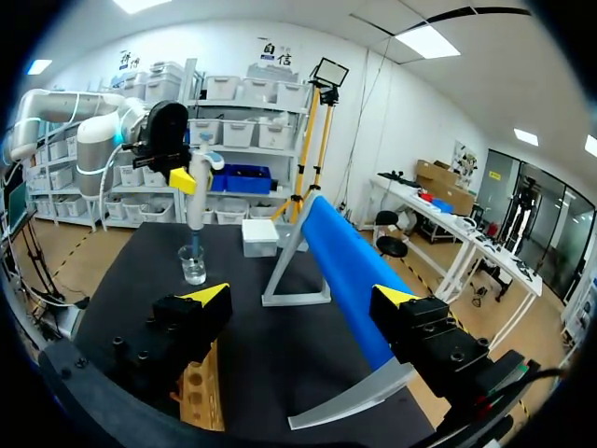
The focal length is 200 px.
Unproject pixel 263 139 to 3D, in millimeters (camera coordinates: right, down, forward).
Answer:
(-343, -687, 1618)

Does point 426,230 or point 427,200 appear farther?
point 426,230

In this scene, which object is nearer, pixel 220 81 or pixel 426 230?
pixel 220 81

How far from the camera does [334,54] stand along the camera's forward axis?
1.84 metres

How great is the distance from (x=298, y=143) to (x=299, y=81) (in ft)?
2.60

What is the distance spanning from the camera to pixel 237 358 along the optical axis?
276 millimetres

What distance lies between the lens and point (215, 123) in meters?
1.42

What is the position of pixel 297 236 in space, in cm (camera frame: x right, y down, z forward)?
(-1.0, 3.4, 35.2)

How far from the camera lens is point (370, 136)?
8.070 ft

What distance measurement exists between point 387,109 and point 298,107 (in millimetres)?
1568

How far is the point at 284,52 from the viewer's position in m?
1.71

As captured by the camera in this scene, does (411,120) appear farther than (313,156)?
Yes

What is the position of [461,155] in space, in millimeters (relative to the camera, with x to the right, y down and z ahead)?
(3396, -1330, 3038)

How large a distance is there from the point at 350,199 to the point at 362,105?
1.34 metres

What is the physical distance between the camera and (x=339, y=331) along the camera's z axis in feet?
1.21

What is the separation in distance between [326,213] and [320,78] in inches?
61.07

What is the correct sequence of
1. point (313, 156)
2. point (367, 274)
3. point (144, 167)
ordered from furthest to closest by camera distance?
point (313, 156) → point (144, 167) → point (367, 274)

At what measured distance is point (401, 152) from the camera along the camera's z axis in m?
2.69

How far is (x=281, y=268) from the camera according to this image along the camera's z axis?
38.2 centimetres

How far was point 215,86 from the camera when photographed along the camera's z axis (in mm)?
1311

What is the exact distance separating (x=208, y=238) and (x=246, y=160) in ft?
5.86

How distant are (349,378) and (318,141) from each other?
234.8cm

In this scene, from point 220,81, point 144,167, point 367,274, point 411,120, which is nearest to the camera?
point 367,274
